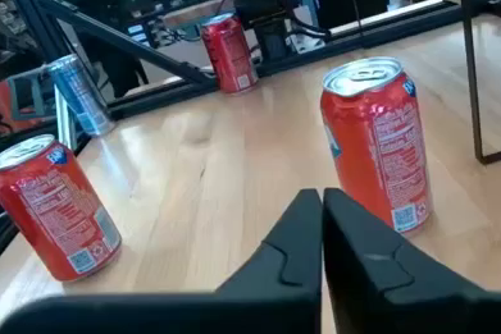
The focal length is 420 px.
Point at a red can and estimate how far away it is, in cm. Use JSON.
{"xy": [41, 187], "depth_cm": 32.2}
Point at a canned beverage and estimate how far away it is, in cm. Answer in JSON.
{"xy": [67, 71], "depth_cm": 65.9}
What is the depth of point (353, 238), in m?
0.08
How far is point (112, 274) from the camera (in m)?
0.37
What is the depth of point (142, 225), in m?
0.42
